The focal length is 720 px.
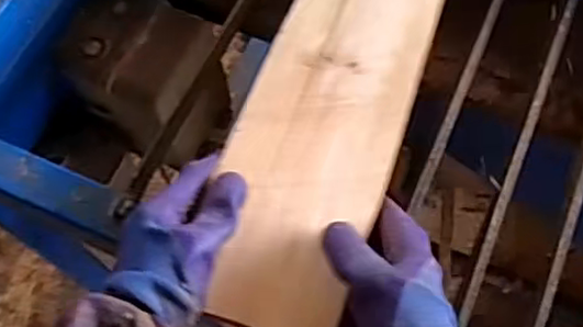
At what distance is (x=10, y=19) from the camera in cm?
70.4

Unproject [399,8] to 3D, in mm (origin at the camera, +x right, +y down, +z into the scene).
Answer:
(90, -130, 595)

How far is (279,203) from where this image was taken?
52.0 cm

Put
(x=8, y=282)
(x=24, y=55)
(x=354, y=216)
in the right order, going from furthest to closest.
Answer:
(x=8, y=282), (x=24, y=55), (x=354, y=216)

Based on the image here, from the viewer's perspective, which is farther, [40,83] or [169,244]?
[40,83]

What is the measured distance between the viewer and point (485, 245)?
571 millimetres

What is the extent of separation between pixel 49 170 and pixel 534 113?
41.4cm

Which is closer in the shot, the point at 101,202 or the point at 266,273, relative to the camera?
the point at 266,273

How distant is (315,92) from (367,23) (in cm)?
8.0

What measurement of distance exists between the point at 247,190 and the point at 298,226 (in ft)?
0.154

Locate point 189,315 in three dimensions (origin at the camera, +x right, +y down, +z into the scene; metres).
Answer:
(-0.062, 0.093, 0.461)

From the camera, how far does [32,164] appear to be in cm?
62.4

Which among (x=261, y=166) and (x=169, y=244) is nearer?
(x=169, y=244)

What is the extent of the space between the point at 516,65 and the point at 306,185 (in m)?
0.316

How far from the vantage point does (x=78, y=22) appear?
0.792 m

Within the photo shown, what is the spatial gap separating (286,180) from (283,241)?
0.049 m

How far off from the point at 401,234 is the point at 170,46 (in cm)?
40.5

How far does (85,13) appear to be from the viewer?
79.7cm

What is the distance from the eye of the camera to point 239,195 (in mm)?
507

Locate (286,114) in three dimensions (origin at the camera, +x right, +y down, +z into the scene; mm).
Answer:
(-4, -38, 559)

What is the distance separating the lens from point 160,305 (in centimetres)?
45.1

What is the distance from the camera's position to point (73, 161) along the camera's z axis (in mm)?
853

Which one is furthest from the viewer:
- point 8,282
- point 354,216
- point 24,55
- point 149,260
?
point 8,282
